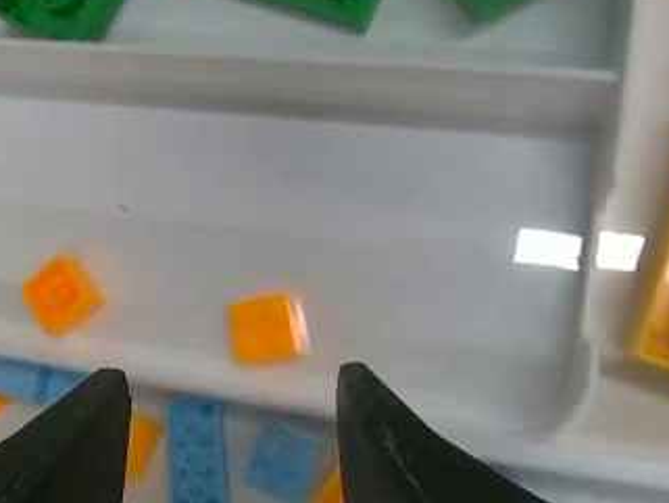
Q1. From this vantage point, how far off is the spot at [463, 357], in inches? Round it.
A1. ~8 inches

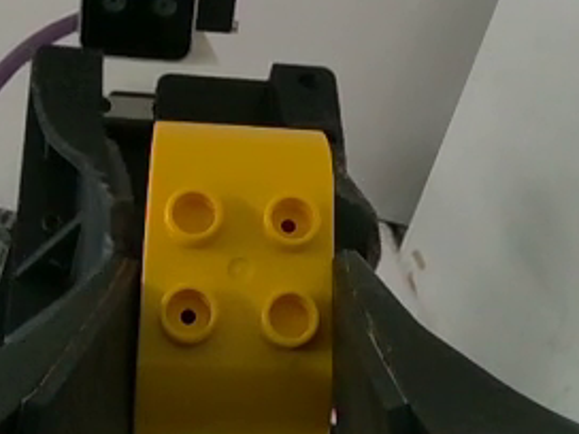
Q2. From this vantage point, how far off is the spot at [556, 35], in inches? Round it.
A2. ~19 inches

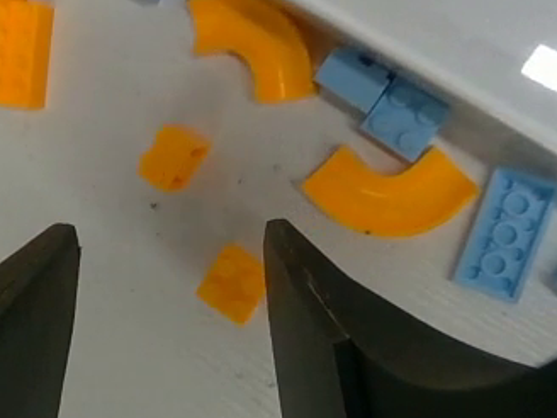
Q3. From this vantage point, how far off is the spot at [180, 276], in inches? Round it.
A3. ~8 inches

